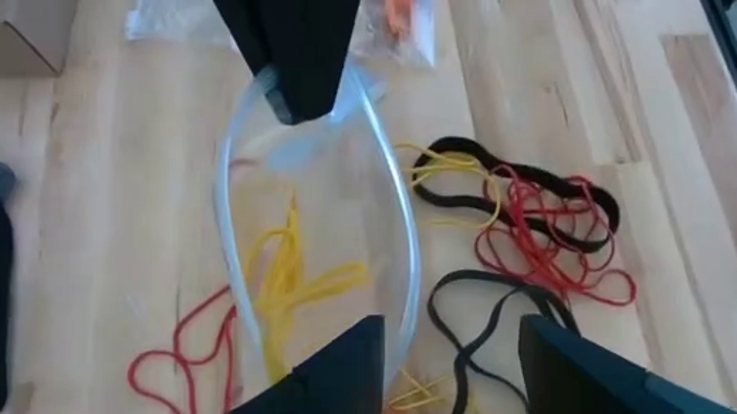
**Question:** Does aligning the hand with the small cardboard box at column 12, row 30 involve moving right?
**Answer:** no

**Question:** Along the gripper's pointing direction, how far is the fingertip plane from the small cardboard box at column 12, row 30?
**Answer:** Looks like 0.239 m.

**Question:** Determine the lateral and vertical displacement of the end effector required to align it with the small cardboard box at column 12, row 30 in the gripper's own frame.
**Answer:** You'd move 0.279 m left and 0.095 m up.

